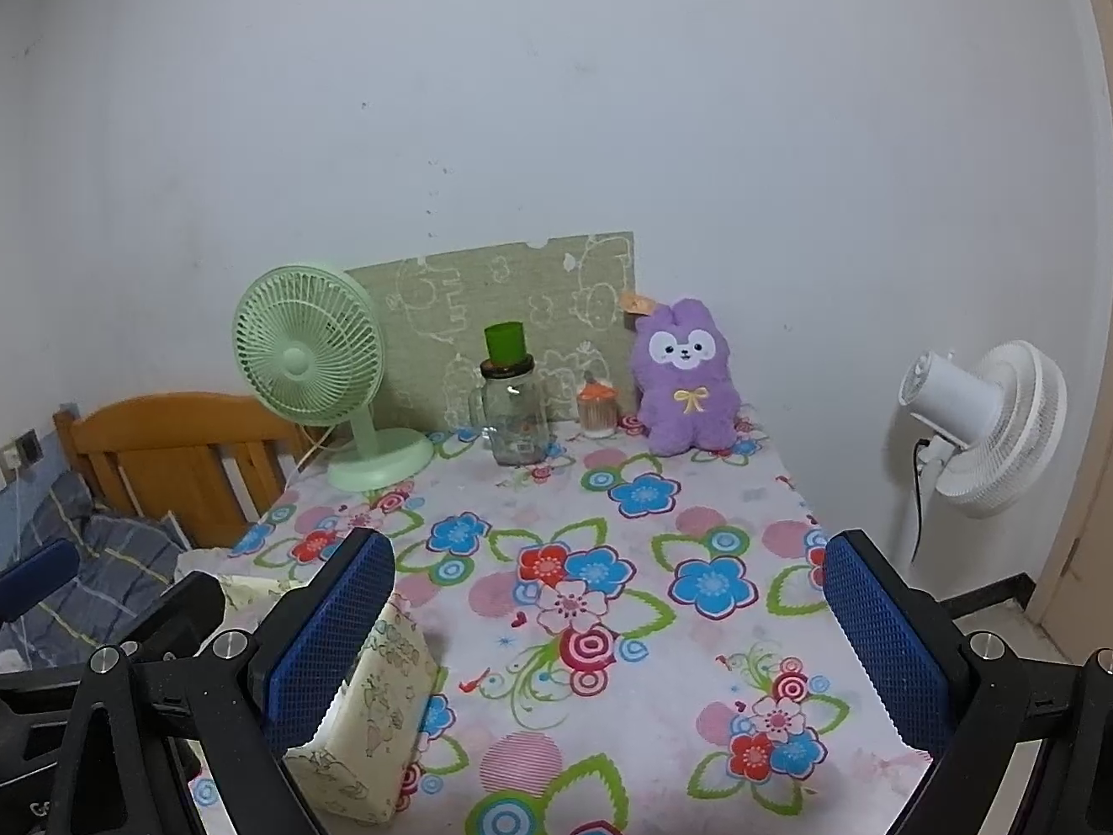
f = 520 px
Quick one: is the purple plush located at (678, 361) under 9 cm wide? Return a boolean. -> False
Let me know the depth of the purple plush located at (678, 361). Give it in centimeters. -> Around 68.8 cm
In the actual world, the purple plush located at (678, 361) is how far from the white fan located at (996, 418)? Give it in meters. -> Around 0.497 m
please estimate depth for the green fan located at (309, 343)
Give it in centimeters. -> Around 54.4 cm
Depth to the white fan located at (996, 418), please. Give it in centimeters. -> Around 61.1 cm
